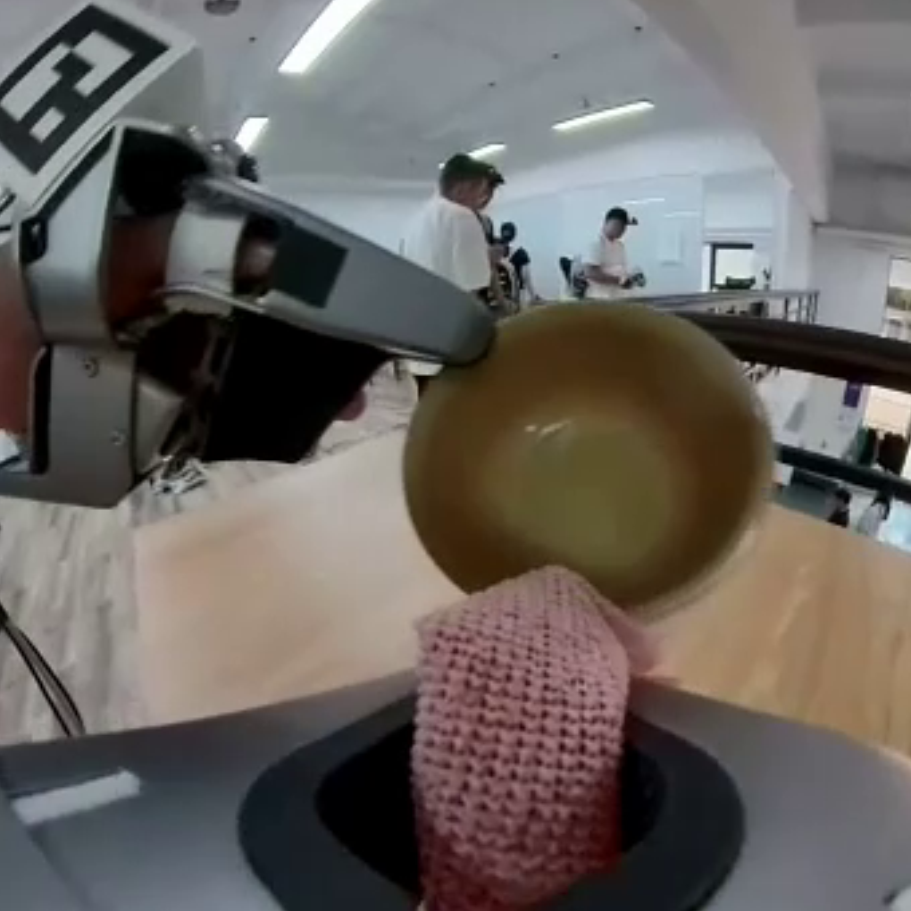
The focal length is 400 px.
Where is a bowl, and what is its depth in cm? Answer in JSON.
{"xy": [601, 446], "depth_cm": 15.6}
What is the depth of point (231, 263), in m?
0.09
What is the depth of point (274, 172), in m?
4.58
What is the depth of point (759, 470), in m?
0.12
